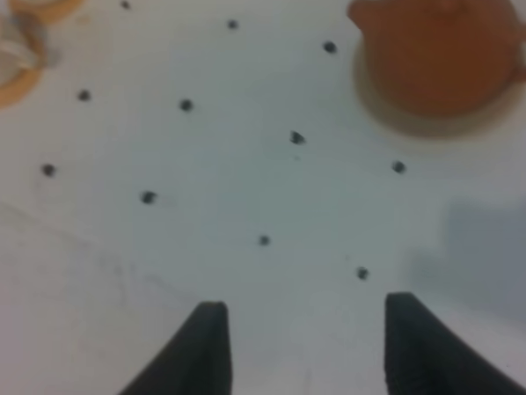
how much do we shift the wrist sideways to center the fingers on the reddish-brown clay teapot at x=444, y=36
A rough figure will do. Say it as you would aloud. right by eighty-nine millimetres
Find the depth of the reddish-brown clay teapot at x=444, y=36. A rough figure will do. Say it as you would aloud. two hundred eighty-six millimetres
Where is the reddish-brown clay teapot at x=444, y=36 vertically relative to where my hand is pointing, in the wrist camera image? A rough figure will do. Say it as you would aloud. up by thirty-six millimetres
